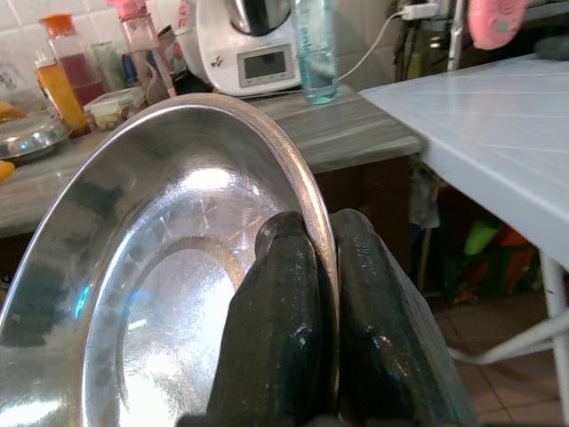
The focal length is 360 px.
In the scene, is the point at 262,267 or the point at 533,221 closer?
the point at 262,267

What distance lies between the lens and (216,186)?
0.153 meters

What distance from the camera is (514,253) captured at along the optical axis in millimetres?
898

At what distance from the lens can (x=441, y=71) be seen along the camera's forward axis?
2.597ft

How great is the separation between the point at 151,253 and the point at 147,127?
5.9 centimetres

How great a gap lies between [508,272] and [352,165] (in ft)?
2.457

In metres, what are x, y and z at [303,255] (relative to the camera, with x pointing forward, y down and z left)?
(0.071, 0.010, -0.004)

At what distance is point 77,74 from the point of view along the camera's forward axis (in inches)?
35.54

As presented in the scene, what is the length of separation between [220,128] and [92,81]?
37.99 inches

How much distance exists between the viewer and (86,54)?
909mm

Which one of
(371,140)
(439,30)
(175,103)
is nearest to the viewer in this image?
(175,103)

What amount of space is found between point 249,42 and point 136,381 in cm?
78.0

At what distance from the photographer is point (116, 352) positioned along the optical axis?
0.535 ft

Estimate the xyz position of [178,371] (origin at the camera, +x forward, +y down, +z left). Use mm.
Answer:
(138, 63, 40)

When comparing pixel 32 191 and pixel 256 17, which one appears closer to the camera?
pixel 32 191

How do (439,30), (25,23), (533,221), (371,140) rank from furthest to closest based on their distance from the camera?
1. (25,23)
2. (439,30)
3. (371,140)
4. (533,221)

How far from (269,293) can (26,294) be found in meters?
0.156

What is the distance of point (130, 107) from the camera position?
810 millimetres

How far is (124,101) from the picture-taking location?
0.806 meters

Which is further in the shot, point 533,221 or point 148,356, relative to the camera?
point 533,221

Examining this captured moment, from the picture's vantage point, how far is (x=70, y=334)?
6.72 inches

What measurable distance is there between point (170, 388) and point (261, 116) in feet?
0.355

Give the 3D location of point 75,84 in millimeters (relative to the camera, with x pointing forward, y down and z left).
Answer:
(903, -308, 525)
